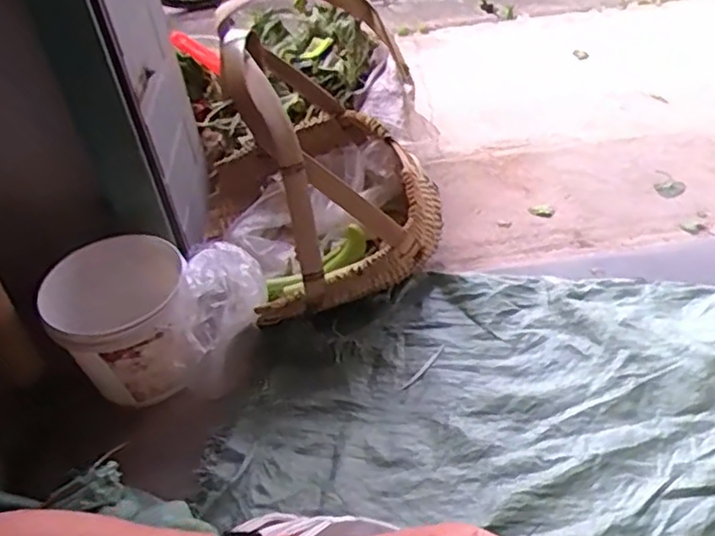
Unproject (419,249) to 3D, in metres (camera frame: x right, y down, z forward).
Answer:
(0.098, -0.029, 1.039)

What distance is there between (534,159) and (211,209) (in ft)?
2.340

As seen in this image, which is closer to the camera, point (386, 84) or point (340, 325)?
point (340, 325)

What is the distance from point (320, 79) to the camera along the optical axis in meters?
1.404

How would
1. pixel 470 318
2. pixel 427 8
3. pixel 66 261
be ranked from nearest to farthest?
pixel 66 261 < pixel 470 318 < pixel 427 8

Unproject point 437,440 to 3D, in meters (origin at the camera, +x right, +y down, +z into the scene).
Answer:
(0.113, 0.243, 0.929)

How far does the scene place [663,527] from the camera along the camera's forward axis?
80.6 centimetres

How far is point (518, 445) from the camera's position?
90.9 cm

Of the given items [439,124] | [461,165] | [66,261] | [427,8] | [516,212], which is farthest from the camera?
[427,8]

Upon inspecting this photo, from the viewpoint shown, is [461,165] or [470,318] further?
[461,165]

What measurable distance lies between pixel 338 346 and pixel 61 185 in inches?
19.48

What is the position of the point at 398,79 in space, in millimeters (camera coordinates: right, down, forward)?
(84, -387, 1358)

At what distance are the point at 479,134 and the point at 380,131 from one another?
1.595 feet

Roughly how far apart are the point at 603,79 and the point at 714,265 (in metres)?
0.829

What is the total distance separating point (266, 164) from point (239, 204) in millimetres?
93

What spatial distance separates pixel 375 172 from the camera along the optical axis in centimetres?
122.8

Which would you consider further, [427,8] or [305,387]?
[427,8]

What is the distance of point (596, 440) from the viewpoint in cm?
90.3

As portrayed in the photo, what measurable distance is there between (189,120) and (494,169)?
0.649 meters

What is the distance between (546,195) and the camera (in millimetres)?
1346

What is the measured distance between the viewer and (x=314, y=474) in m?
0.903

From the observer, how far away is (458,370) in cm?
101.5

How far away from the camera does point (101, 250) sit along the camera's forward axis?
972 mm
